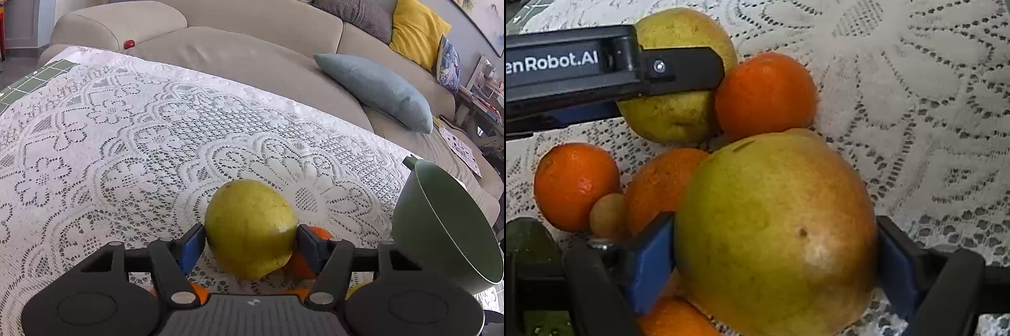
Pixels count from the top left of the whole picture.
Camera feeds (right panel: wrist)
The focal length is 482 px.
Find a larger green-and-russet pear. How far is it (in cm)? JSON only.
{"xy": [776, 237], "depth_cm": 11.9}
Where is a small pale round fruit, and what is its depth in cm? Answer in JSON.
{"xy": [608, 216], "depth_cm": 19.6}
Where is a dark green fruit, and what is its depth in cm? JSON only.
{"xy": [527, 243], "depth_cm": 19.4}
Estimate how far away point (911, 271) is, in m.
0.10
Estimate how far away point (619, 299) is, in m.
0.07
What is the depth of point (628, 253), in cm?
10.1
